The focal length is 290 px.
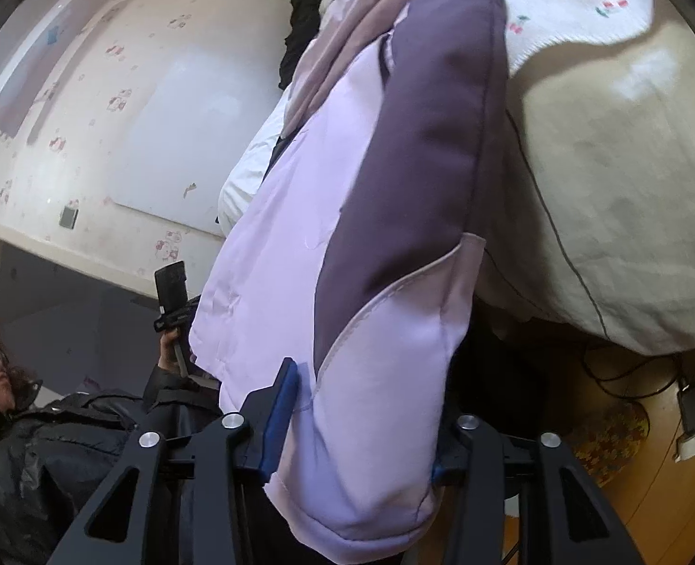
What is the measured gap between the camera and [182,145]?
922mm

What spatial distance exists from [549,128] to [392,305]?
0.09 m

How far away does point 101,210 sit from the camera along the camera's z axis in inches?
31.79

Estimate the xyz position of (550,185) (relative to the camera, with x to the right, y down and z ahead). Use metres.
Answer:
(0.075, -0.037, 0.084)

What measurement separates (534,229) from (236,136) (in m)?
1.18

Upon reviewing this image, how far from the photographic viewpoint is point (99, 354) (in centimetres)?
247.4

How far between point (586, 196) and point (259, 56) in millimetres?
1443

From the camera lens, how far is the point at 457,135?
79 millimetres

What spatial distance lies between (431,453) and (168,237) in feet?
3.78

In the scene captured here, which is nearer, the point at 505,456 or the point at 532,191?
the point at 505,456

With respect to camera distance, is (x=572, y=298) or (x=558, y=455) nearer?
(x=558, y=455)

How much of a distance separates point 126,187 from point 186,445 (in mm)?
1201

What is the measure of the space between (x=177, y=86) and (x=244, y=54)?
33.7 centimetres

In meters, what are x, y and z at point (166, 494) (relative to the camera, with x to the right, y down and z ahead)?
(-0.049, 0.057, 0.051)

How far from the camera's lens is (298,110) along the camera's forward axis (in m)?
0.43

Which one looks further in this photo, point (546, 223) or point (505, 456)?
point (546, 223)

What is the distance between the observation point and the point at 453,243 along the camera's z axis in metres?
0.08

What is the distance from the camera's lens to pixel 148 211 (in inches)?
35.50

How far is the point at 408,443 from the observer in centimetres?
7.2

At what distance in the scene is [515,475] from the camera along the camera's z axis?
6.1 centimetres

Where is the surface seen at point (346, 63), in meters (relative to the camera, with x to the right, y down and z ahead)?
(0.000, -0.282, 0.297)

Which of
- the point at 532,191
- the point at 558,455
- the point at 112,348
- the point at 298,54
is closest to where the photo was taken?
the point at 558,455

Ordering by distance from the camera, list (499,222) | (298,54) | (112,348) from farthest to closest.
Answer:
(112,348)
(298,54)
(499,222)
